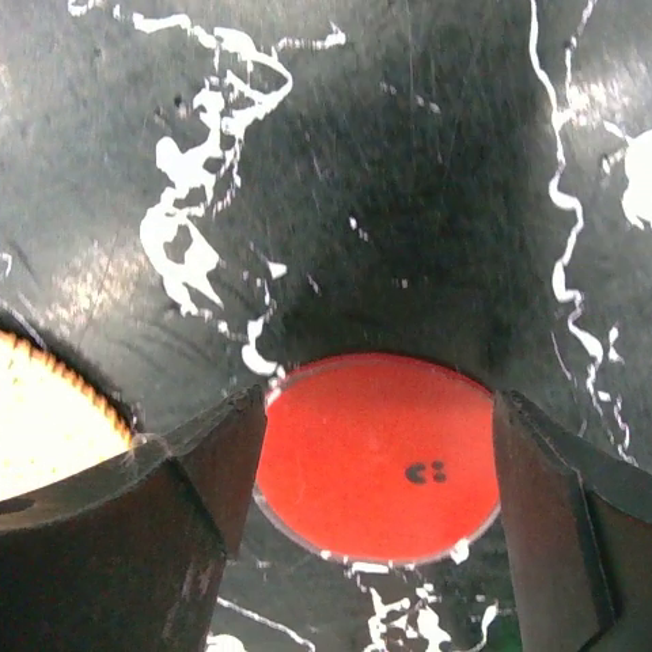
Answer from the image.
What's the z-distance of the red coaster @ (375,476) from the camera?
173 mm
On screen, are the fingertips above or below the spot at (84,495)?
above
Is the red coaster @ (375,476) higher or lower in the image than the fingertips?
lower
